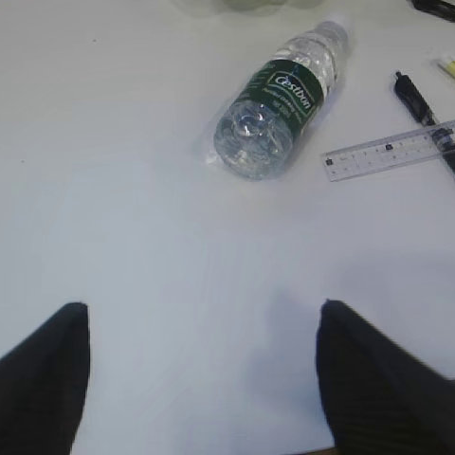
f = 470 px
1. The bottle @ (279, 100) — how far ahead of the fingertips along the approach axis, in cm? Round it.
Around 26 cm to go.
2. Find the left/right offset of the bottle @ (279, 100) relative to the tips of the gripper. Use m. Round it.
Estimate: 0.06 m right.
